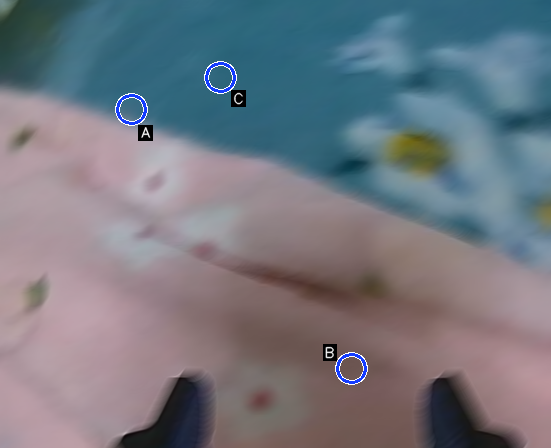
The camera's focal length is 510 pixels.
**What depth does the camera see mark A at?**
approximately 24.1cm

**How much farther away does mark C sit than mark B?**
approximately 4.4cm

